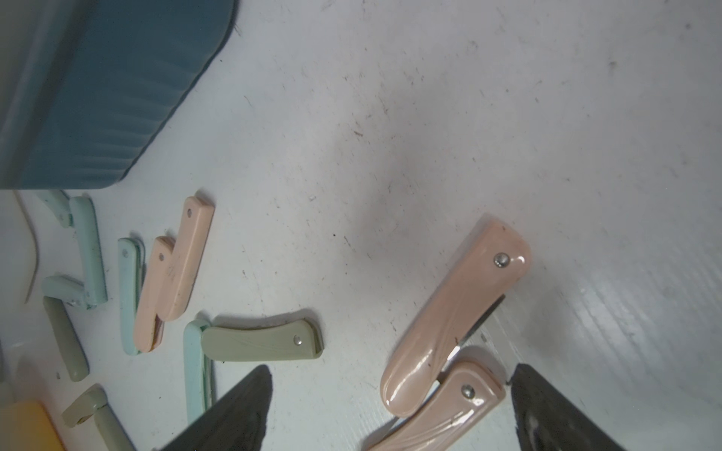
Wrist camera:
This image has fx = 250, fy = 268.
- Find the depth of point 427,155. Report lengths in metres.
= 0.115
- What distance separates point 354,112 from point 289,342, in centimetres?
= 12.5
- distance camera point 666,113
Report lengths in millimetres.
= 83
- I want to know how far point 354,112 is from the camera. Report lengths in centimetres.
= 12.8
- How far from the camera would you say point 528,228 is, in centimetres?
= 10.1
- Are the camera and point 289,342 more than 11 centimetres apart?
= yep
